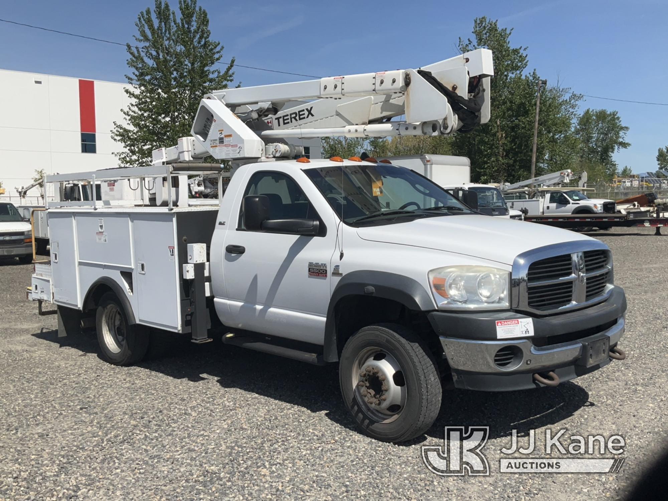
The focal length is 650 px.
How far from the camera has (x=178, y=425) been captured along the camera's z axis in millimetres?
5102

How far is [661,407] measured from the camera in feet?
17.4

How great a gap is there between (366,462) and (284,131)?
3.98m

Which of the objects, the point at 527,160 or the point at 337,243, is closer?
the point at 337,243

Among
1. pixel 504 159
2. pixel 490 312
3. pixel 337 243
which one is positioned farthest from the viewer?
pixel 504 159

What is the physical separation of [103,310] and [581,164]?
7967 centimetres

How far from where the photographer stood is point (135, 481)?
4141 mm

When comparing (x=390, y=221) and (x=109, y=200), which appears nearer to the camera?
(x=390, y=221)

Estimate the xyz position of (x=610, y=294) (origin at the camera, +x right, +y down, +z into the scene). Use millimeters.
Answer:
(2153, 339, 5043)

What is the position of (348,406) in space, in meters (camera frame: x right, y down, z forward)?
(0.11, 1.18, 4.91)

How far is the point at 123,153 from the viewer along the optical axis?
76.7 ft

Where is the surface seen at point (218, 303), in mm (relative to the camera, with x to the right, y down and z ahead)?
(-1076, 497, 6043)

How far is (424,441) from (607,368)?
2684mm

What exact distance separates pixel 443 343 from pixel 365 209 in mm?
1442

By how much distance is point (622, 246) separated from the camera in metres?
20.6

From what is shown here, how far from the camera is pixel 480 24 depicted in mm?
39781

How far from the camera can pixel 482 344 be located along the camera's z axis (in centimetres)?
422

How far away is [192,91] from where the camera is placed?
21625 millimetres

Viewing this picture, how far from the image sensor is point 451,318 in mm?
4270

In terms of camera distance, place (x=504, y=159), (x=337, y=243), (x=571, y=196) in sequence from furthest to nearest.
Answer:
(x=504, y=159) → (x=571, y=196) → (x=337, y=243)

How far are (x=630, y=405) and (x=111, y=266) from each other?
204 inches

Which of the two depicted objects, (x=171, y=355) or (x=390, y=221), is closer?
(x=390, y=221)

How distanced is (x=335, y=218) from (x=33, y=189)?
45.1 meters
